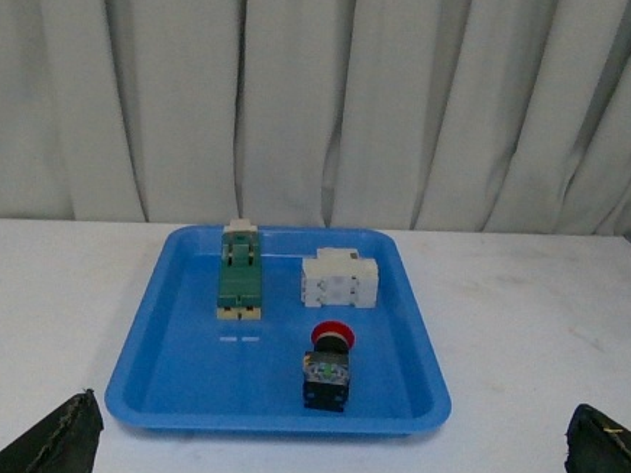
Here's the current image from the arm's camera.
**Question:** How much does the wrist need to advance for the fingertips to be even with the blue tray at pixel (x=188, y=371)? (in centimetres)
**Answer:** 32.7 cm

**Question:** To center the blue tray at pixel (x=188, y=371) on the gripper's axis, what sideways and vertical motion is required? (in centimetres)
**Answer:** 8.3 cm to the left, 26.0 cm down

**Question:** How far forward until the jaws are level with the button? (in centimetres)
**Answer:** 28.6 cm

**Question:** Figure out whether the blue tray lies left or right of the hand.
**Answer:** left

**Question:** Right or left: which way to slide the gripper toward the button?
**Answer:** right

